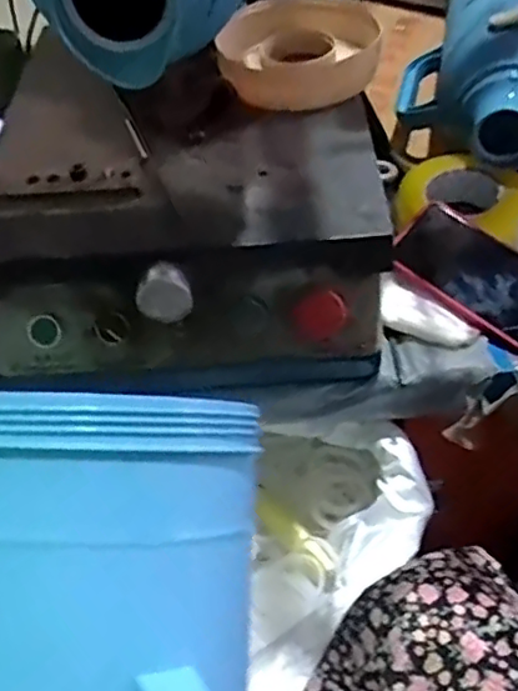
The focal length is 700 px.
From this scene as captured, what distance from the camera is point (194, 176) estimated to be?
61.1 centimetres

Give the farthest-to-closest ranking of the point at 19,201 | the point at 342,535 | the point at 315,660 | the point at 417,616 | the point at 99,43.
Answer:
1. the point at 342,535
2. the point at 19,201
3. the point at 315,660
4. the point at 417,616
5. the point at 99,43

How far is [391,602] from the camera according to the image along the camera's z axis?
0.489m

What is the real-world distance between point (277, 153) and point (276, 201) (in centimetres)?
7.2

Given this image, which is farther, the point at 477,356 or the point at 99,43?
the point at 477,356

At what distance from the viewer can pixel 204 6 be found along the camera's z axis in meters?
0.422

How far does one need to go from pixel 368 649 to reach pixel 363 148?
1.309 ft

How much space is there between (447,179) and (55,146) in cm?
41.7

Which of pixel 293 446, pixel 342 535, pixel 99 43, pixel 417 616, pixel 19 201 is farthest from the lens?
pixel 293 446

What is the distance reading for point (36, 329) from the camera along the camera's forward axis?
2.006 feet

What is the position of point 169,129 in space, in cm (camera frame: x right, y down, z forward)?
(-8.2, -19.5, 64.9)

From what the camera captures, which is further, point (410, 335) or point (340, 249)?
point (410, 335)

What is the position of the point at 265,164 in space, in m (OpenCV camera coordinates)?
(0.005, -0.154, 0.614)

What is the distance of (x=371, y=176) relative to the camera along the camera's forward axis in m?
0.580

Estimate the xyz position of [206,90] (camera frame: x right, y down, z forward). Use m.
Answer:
(-0.048, -0.233, 0.662)

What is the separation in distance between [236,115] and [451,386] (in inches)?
12.47

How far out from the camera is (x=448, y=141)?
2.714ft

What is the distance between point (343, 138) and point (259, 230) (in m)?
0.134

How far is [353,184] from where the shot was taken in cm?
57.0

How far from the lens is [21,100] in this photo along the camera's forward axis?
0.725 meters

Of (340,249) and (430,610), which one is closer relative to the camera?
(430,610)

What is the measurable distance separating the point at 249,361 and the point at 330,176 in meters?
0.178

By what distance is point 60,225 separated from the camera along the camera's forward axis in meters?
0.587
